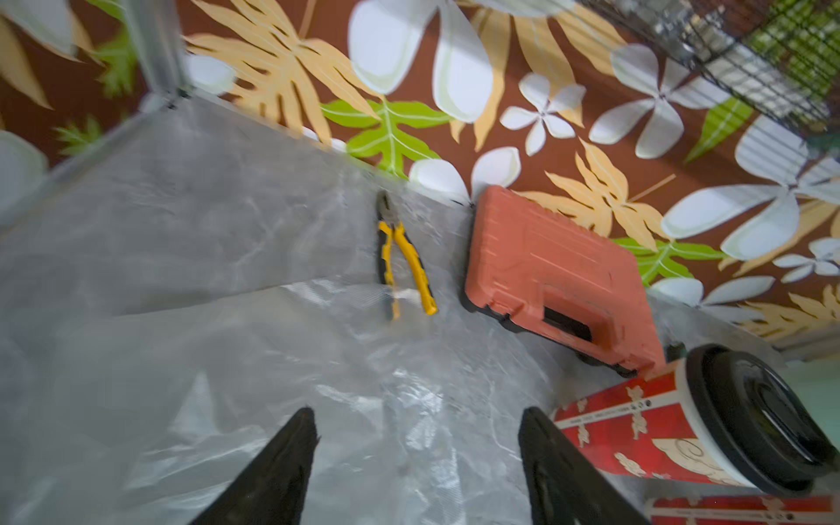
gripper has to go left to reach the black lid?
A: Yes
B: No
B: No
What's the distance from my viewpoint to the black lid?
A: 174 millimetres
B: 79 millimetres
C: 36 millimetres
A: 174 millimetres
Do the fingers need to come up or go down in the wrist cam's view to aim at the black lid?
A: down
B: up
A: down
